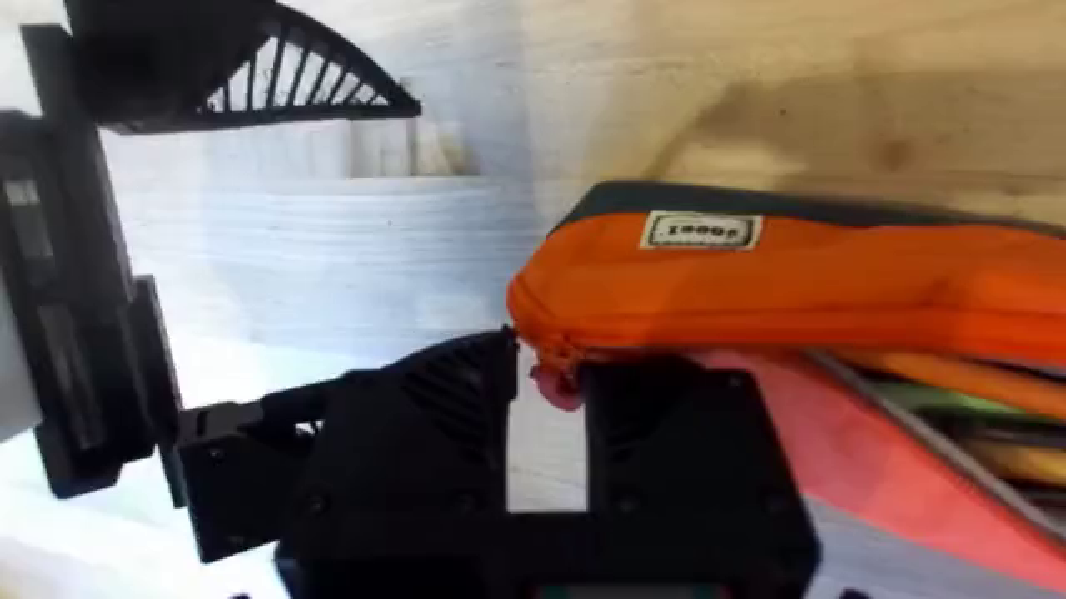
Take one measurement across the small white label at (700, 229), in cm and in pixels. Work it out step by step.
True span ≈ 3.8 cm
Edges: (645, 229), (760, 231)
Span in the image = √((760 − 645)² + (231 − 229)²) = 115 px
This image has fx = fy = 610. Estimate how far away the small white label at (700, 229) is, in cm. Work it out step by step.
Distance from the camera = focal length × true span ÷ span in the image = 610 × 3.8 ÷ 115 = 20.2 cm
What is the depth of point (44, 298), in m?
0.154
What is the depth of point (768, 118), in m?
0.229
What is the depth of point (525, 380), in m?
0.286
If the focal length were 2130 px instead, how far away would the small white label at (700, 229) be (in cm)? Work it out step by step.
Distance from the camera = focal length × true span ÷ span in the image = 2130 × 3.8 ÷ 115 = 70.4 cm
